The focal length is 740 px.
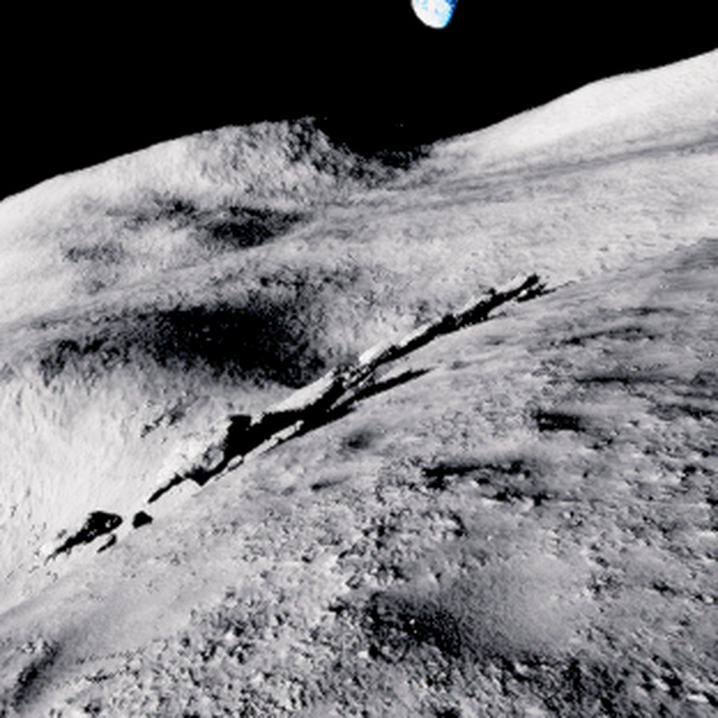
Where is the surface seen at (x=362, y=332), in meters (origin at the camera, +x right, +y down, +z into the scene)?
(0.16, -2.19, 78.23)

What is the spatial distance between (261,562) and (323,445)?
3.29 m

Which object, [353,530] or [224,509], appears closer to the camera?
[353,530]

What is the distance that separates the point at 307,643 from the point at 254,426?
698 cm

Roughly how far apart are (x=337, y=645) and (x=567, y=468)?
226 cm

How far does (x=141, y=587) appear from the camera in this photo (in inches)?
204

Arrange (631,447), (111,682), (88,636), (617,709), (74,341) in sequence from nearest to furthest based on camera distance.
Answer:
(617,709) → (111,682) → (88,636) → (631,447) → (74,341)

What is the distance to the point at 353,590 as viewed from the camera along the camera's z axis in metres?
3.88

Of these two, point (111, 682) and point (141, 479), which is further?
point (141, 479)

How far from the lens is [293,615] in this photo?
150 inches

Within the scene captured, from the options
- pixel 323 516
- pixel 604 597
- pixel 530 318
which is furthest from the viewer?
pixel 530 318

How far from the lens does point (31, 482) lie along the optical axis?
61432mm

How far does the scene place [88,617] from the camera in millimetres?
4912

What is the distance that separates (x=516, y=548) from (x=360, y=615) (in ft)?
3.15

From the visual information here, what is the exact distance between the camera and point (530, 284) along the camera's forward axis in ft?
63.4

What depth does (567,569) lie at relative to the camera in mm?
3596

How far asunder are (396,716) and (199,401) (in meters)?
63.3

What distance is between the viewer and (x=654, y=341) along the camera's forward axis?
7.81m

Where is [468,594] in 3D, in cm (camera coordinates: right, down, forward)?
(54, 118, 354)

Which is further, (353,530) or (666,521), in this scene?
(353,530)

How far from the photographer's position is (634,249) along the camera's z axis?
74.6 meters

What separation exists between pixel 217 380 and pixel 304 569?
6451cm

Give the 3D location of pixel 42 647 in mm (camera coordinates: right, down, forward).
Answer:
(-2142, 1953, 4617)
